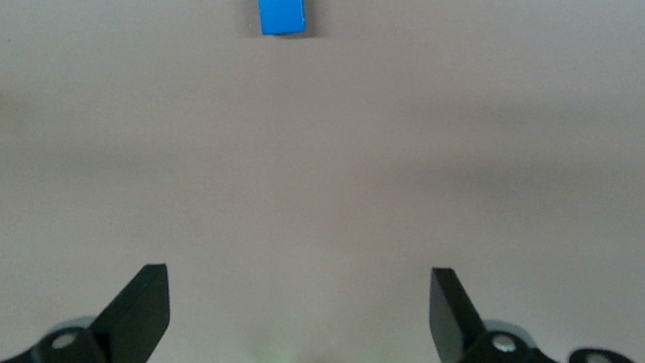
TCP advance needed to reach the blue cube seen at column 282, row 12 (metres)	0.365
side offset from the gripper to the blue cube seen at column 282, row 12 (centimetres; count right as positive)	-4.5
